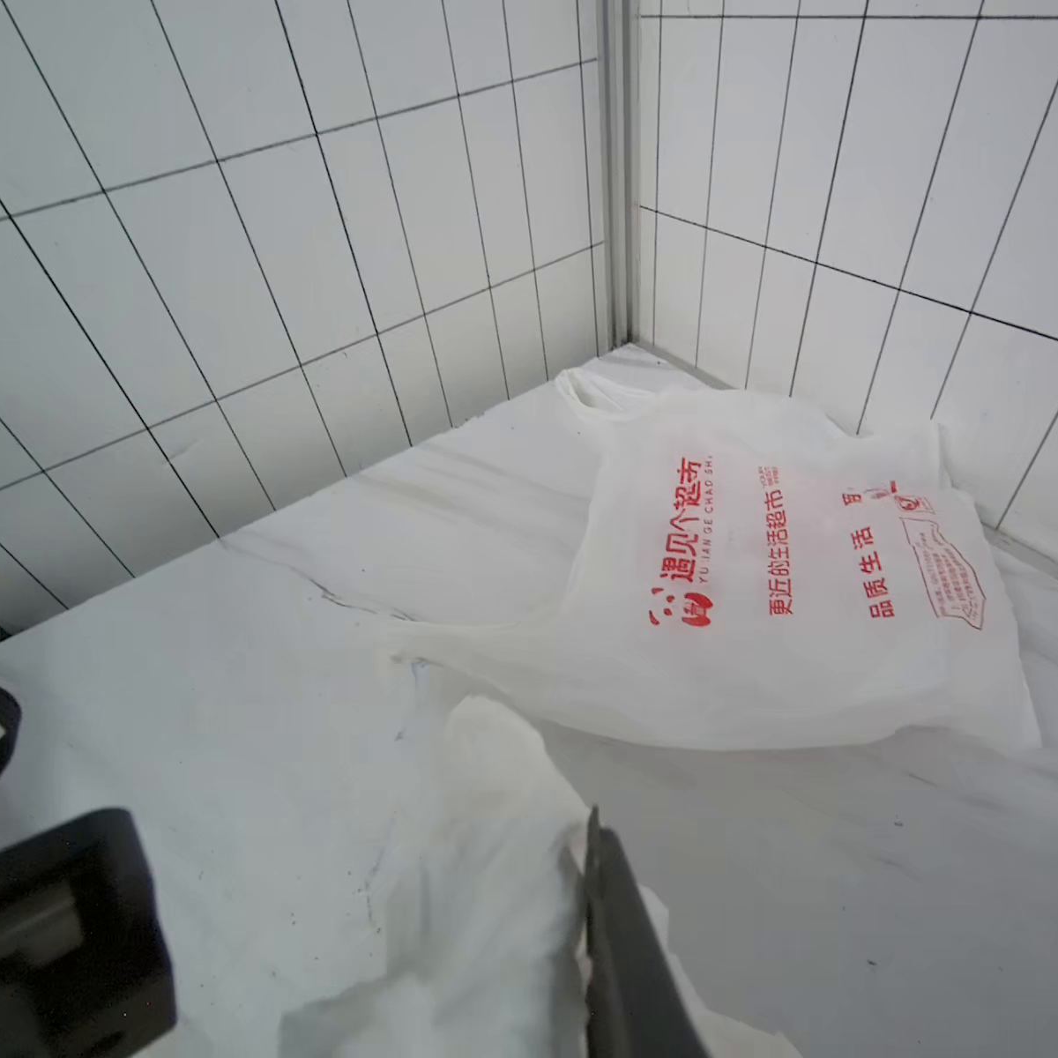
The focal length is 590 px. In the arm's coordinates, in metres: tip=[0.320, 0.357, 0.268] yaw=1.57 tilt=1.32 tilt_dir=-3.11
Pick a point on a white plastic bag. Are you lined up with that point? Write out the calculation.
White plastic bag: pixel (781, 607)
Where the gripper would land if lowered straight down: (564, 865)
Offset right in the picture ≈ 0.131 m
Offset up in the picture ≈ 0.243 m
Picture right, in the arm's axes = (cos(yaw), sin(yaw)) = (cos(1.57), sin(1.57)) = (0.001, 1.000)
Picture up, in the arm's axes = (-sin(yaw), cos(yaw)) = (-1.000, 0.001)
Move = offset right × picture right + offset up × picture up = 0.131 × (0.001, 1.000) + 0.243 × (-1.000, 0.001) = (-0.243, 0.131) m
Target = tip + move = (0.320, 0.357) + (-0.243, 0.131) = (0.077, 0.488) m
Length of the move = √((-0.243)² + 0.131²) = 0.276 m
Lined up (within 0.02 m)? 0.276 ≥ 0.02, so no
